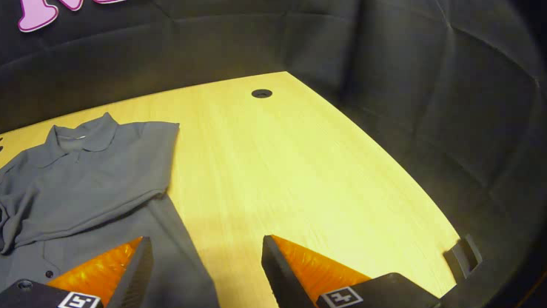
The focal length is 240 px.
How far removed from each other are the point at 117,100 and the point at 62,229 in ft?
1.553

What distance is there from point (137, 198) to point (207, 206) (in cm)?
9.9

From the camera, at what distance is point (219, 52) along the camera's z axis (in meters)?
0.576

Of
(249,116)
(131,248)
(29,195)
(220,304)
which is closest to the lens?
(131,248)

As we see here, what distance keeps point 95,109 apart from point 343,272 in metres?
0.712

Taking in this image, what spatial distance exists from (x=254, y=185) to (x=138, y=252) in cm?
25.0

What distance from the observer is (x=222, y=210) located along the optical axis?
0.313 metres

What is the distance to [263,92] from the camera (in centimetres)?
60.0

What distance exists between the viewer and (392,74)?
23.52 inches

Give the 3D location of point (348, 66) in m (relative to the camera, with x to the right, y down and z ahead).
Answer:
(0.263, -0.308, 0.705)

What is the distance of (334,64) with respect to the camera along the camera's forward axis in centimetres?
70.6

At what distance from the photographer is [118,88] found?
0.523 m

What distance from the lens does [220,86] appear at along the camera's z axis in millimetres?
623

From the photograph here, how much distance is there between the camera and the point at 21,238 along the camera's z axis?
7.25 inches

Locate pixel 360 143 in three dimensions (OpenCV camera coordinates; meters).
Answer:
(0.172, -0.021, 0.440)

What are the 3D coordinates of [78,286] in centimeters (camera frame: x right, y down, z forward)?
(-7.7, 7.0, 6.2)

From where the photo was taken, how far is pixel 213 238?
27.7cm

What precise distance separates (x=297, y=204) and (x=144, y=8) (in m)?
0.551

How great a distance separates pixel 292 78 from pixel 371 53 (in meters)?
0.273

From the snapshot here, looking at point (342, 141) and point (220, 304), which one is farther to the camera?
point (342, 141)

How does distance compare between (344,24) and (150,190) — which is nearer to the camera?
(150,190)

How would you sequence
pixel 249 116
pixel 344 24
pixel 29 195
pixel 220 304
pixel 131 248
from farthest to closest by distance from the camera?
pixel 344 24 → pixel 249 116 → pixel 29 195 → pixel 220 304 → pixel 131 248
